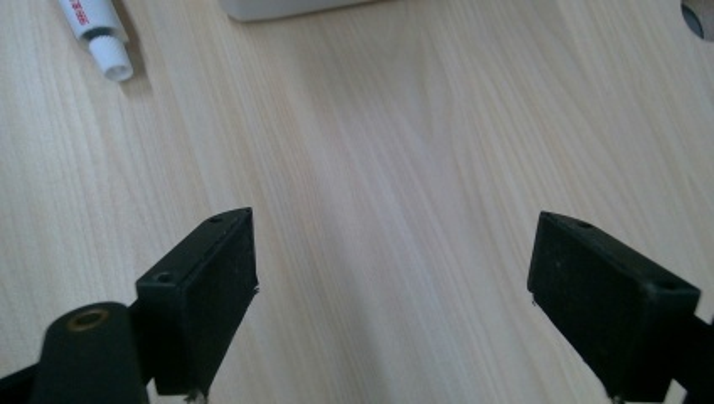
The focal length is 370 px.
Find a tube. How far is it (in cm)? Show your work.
Pixel: (98, 29)
Opposite edges: (83, 44), (121, 25)
Size in the image = sqrt((121 - 83)^2 + (44 - 25)^2) = 42 px
Real size ≈ 2.0 cm
Depth = focal length * real size / size in the image = 370 * 2.0 / 42 = 17.6 cm
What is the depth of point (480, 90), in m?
0.24
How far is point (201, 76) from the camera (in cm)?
20.0
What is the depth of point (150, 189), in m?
0.19
